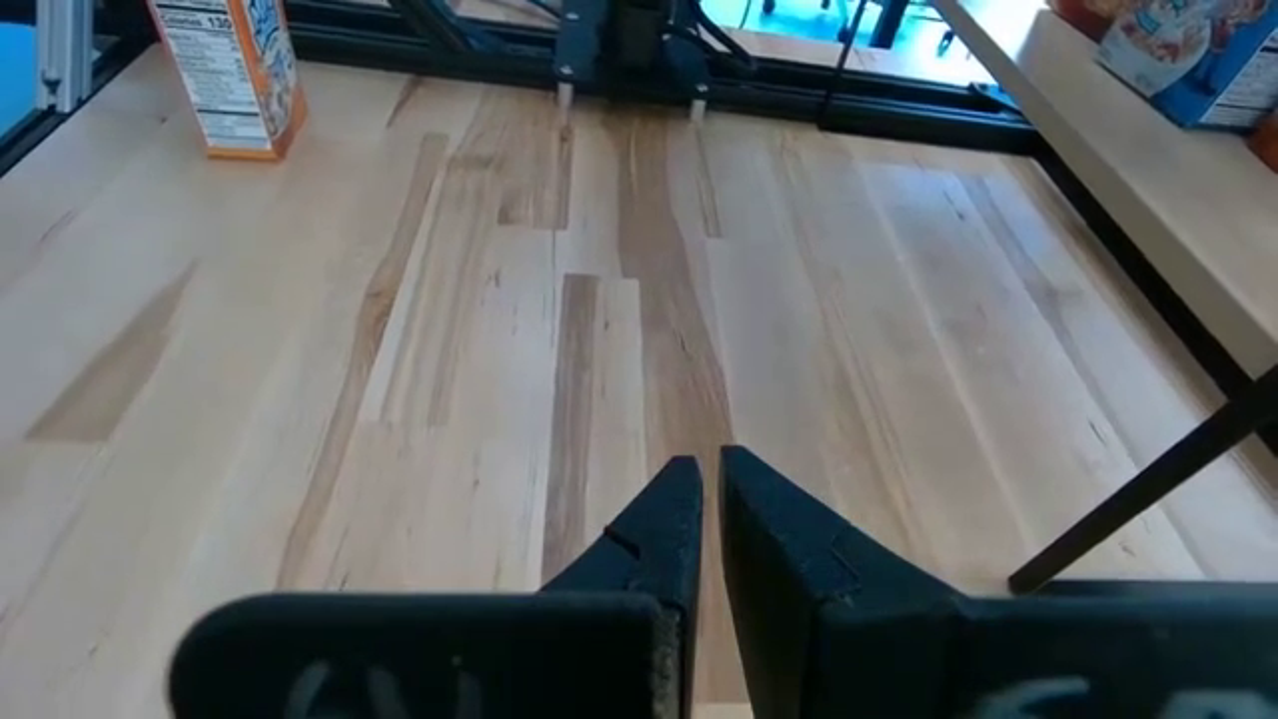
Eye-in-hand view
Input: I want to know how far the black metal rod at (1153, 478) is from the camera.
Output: The camera is separated from the black metal rod at (1153, 478) by 8.5 inches.
